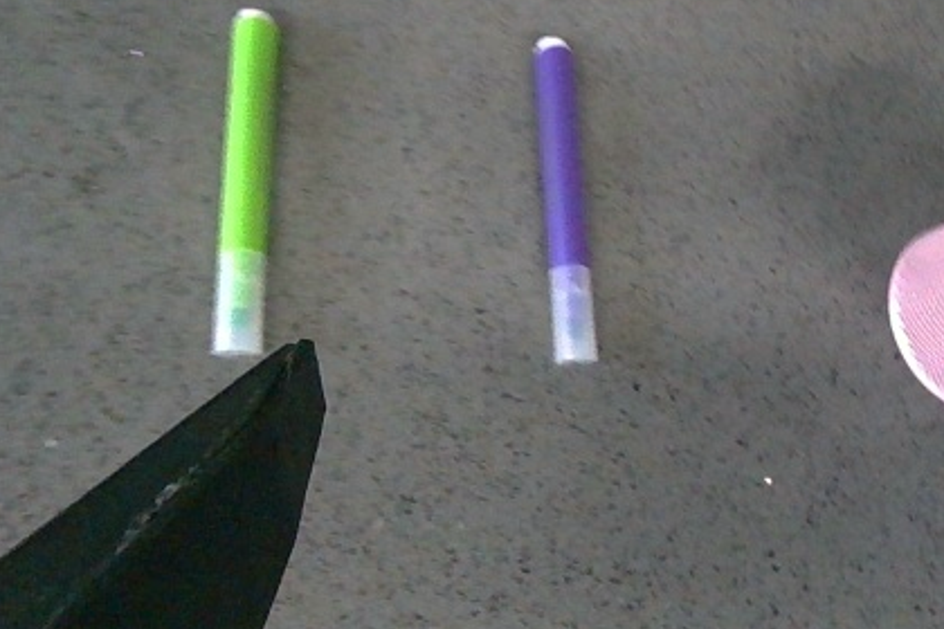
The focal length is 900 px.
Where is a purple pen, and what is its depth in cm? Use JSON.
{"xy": [572, 286], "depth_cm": 34.2}
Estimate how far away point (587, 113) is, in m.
0.381
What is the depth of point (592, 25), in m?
0.397
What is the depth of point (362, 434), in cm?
31.5
